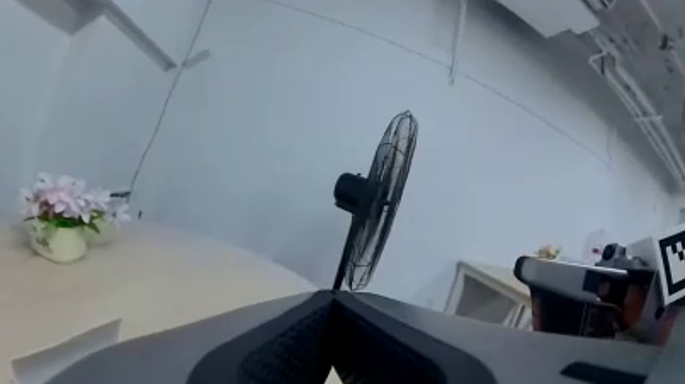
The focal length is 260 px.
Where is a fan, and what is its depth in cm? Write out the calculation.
Location: (373, 196)
Edge pixels: (335, 188), (395, 208)
Size in pixels = √((395 − 335)² + (208 − 188)²) = 63 px
Actual size ≈ 27.2 cm
Depth = focal length × actual size ÷ size in pixels = 260 × 27.2 ÷ 63 = 112.3 cm
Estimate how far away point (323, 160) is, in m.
1.653
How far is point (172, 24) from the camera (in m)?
1.174
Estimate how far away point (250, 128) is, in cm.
157.7
